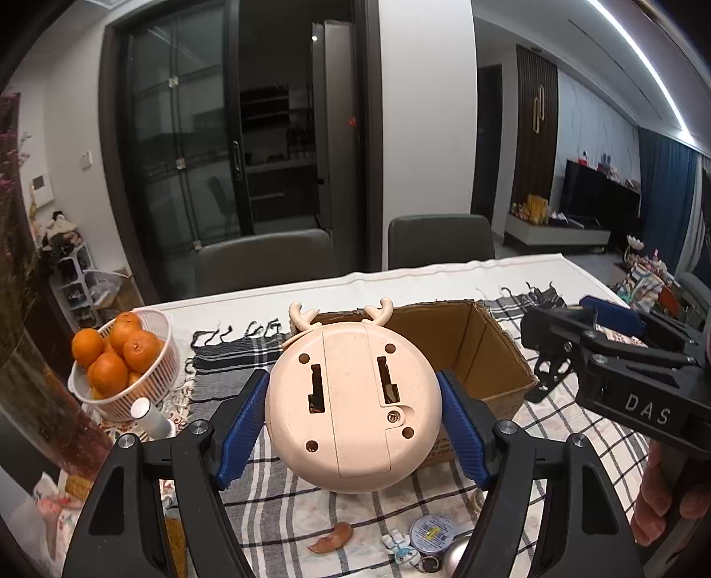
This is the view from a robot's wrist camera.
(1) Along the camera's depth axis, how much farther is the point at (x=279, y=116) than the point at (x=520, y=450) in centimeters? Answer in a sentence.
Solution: The depth gap between the point at (x=520, y=450) and the farther point at (x=279, y=116) is 257.4 cm.
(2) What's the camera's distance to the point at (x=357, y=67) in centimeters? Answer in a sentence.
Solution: The point at (x=357, y=67) sits 107.7 cm from the camera.
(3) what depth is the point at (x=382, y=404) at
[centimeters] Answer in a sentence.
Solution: The camera is separated from the point at (x=382, y=404) by 9.0 cm.
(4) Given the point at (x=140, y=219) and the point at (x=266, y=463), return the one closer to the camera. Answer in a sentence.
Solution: Depth-wise, of the point at (x=140, y=219) and the point at (x=266, y=463), the nearer is the point at (x=266, y=463).
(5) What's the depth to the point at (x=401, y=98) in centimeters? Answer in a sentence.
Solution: The depth of the point at (x=401, y=98) is 110.6 cm.
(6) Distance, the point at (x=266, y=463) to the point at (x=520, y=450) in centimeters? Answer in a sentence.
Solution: The estimated distance from the point at (x=520, y=450) to the point at (x=266, y=463) is 33.3 cm.
